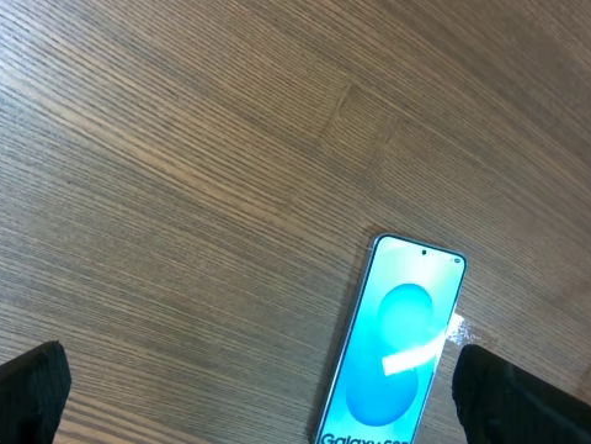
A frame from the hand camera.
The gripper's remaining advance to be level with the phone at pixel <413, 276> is 13.8 centimeters.
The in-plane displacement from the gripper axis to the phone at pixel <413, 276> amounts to 9.1 centimeters right and 6.7 centimeters down.
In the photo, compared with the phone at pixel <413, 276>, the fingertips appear lower.
